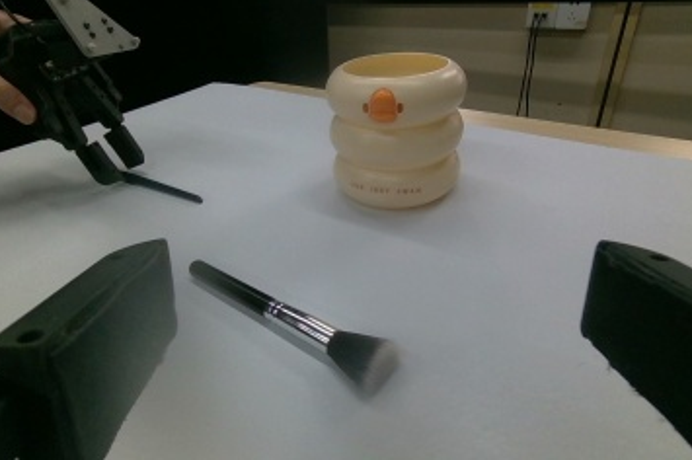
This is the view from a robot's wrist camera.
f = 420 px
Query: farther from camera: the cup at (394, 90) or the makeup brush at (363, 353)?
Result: The cup, it's more distant.
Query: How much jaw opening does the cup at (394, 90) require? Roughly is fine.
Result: That'd be about 97mm.
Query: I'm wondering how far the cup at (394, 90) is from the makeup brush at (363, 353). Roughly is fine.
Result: Looks like 167mm.
